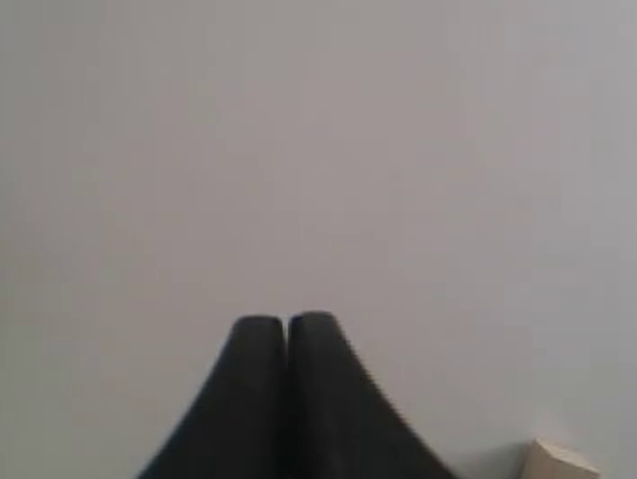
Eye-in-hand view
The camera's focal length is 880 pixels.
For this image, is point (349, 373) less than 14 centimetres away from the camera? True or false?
true

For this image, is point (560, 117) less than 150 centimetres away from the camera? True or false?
true

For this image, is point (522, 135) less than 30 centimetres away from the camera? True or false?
false

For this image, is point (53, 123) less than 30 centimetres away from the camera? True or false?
false

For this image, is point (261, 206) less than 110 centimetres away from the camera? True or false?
true

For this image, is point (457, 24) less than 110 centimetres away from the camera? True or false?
true

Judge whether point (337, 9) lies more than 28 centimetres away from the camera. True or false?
true

